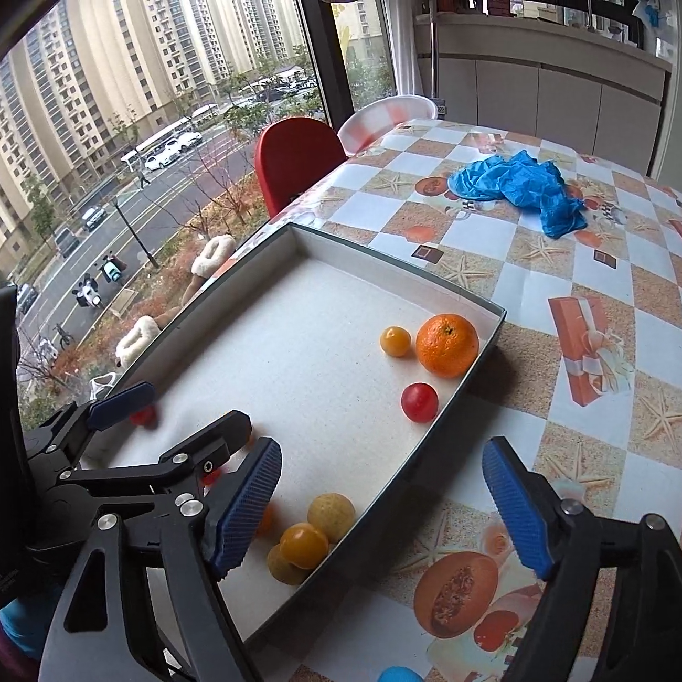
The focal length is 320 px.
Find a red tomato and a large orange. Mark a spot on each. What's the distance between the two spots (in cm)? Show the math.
Red tomato: at (419, 401), depth ≈ 17.9 cm
Large orange: at (448, 342), depth ≈ 18.4 cm
Difference across the image ≈ 3.8 cm
Depth difference = 18.4 − 17.9 = 0.5 cm
Distance = √(difference across the image² + depth difference²) = √(3.8² + 0.5²) = 3.8 cm
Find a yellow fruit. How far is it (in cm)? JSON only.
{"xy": [331, 512], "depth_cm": 14.6}
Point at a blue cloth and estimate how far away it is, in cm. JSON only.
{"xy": [530, 183], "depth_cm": 28.1}
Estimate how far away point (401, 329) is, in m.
0.209
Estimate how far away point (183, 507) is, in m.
0.071
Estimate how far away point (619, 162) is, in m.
0.972
